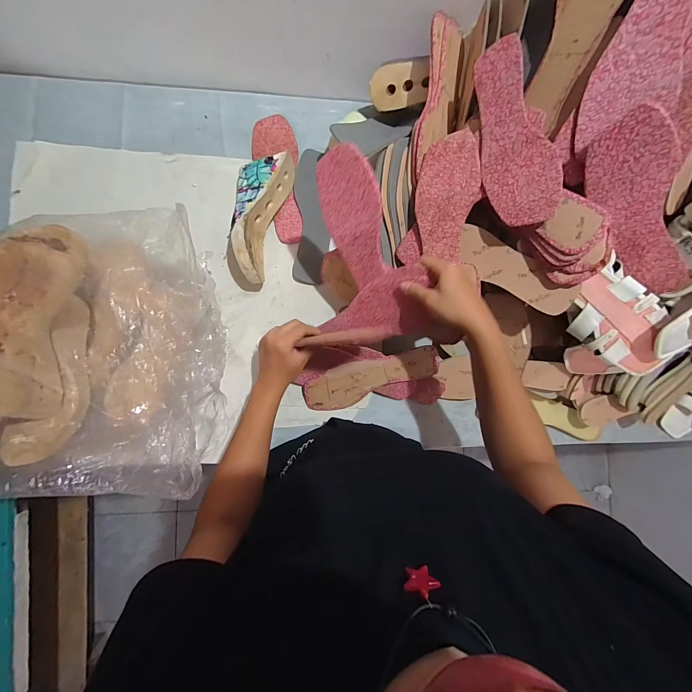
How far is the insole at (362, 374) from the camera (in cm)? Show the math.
Endpoints: (304, 401), (437, 355)
Physical size ≈ 24.6 cm
Size in the image = √((437 − 304)² + (401 − 355)²) = 141 px
Focal length ≈ 300 px
Depth = focal length × physical size / size in the image = 300 × 24.6 / 141 = 52.3 cm
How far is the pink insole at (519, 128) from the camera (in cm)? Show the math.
Endpoints: (482, 54), (539, 224)
Physical size ≈ 23.5 cm
Size in the image = √((539 − 482)² + (224 − 54)²) = 179 px
Depth = focal length × physical size / size in the image = 300 × 23.5 / 179 = 39.4 cm
